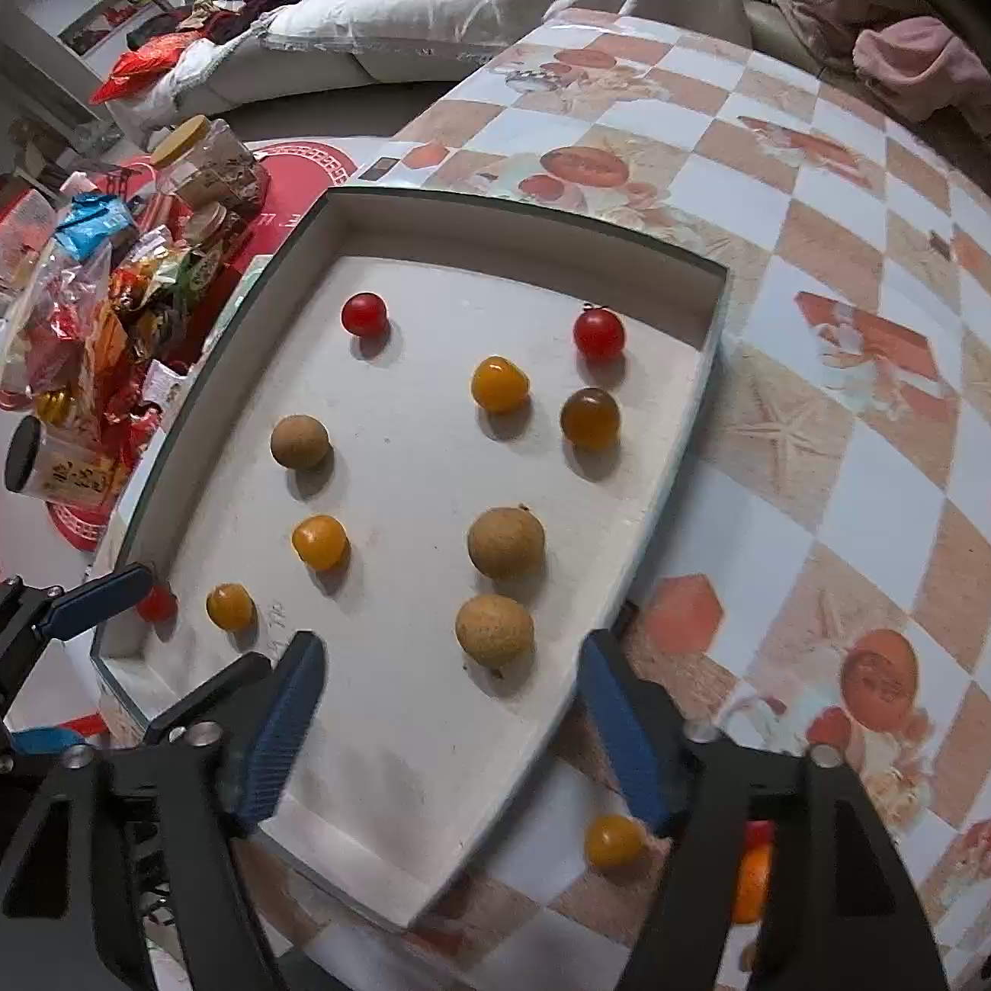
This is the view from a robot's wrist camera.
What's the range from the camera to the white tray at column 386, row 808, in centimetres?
~17.0 centimetres

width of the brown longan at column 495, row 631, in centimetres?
~2.7 centimetres

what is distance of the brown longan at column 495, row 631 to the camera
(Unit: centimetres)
~14.9 centimetres

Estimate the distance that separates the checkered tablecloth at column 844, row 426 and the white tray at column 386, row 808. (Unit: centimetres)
~25.6 centimetres

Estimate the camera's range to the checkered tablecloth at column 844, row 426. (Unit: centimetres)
~14.7 centimetres

